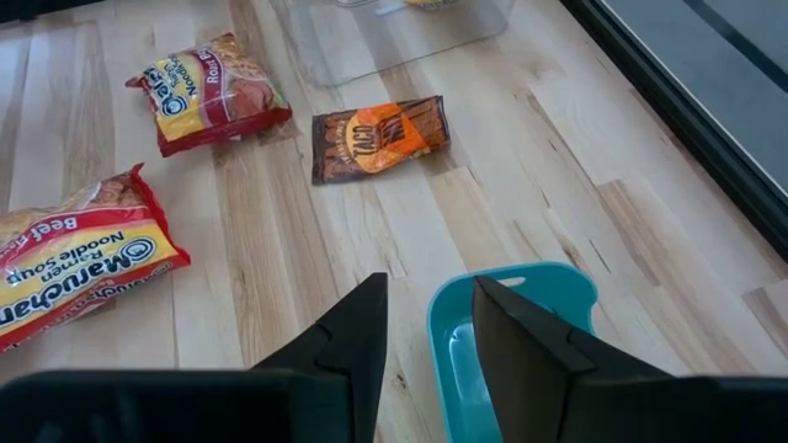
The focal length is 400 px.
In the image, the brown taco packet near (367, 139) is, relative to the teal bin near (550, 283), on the left.
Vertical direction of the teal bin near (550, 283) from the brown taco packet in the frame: down
